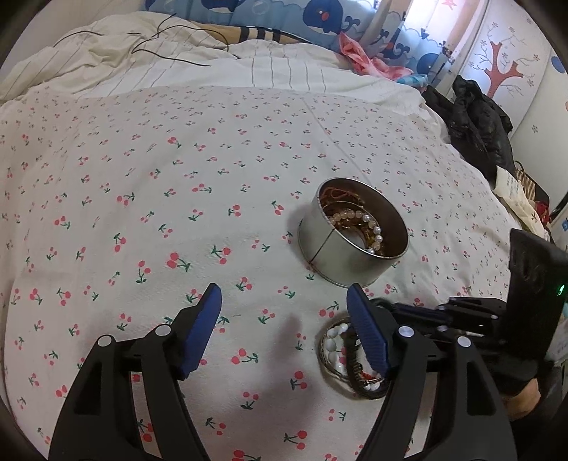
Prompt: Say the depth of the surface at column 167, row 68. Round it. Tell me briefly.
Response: Estimated at 15 in.

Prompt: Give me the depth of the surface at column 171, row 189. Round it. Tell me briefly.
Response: Maybe 8 in.

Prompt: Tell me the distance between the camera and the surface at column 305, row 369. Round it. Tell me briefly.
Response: Approximately 5 in.

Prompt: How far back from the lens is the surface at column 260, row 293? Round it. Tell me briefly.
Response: Somewhere near 6 in.

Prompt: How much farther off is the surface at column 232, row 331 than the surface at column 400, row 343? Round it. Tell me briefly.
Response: 3 in behind.

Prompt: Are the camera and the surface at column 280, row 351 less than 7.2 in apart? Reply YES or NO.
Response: YES

